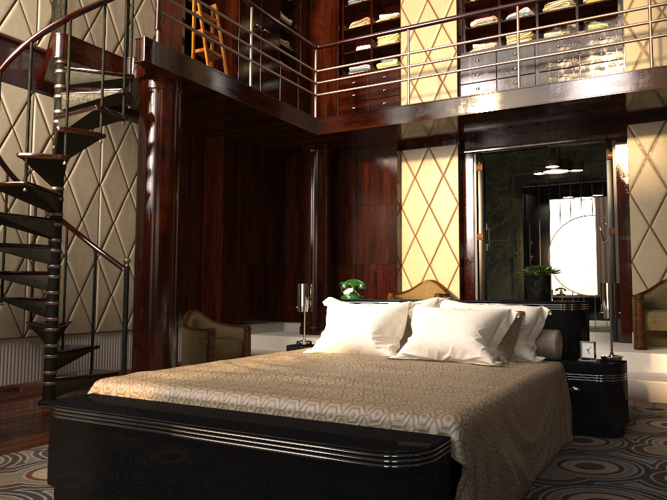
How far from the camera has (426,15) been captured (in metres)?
6.26

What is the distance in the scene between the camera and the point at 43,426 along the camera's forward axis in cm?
329

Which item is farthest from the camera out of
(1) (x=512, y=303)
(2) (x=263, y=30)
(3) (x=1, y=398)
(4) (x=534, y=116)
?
(2) (x=263, y=30)

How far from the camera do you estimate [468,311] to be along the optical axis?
2.94 metres

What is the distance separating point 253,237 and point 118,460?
4496 mm

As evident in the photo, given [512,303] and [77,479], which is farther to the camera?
[512,303]

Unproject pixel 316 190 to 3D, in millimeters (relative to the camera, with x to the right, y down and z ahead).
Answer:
(-172, -596, 6246)

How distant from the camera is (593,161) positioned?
22.6 ft

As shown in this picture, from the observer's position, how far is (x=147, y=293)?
4.27m

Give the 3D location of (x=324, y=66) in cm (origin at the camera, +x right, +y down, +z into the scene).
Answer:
(-10, -204, 688)

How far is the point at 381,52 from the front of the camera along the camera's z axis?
6818 millimetres

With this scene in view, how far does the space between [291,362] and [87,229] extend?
2.72 m

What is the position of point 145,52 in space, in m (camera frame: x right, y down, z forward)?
(-1.23, -1.29, 4.05)

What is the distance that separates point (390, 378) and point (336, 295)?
4.10 metres

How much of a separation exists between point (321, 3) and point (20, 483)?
5990mm

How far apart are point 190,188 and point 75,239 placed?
138 centimetres

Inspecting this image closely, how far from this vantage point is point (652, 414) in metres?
3.60

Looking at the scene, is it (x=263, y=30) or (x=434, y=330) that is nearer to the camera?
(x=434, y=330)

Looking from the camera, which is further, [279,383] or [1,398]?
[1,398]

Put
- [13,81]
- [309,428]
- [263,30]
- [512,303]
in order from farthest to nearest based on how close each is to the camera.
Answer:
1. [263,30]
2. [13,81]
3. [512,303]
4. [309,428]

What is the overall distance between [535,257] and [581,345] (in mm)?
4541

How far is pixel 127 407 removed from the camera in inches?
81.3

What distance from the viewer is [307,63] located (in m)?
6.95
